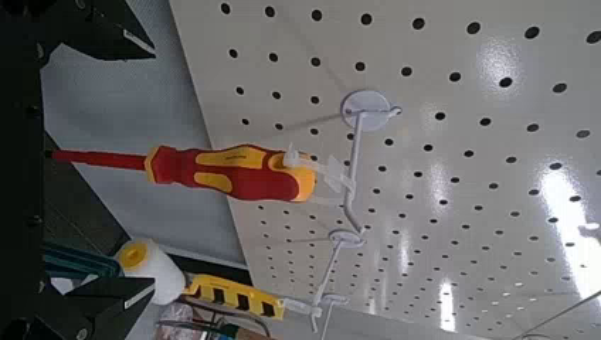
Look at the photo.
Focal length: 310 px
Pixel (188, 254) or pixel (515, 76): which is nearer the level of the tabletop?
pixel (188, 254)
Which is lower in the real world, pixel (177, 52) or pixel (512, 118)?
pixel (177, 52)
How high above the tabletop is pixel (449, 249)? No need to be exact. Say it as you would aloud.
three centimetres
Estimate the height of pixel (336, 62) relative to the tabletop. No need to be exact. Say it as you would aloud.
three centimetres
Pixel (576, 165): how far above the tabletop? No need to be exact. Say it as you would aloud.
three centimetres
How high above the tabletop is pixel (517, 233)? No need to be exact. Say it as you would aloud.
three centimetres
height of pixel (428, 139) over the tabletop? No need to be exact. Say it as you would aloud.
three centimetres
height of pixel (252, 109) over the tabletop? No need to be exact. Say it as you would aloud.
three centimetres
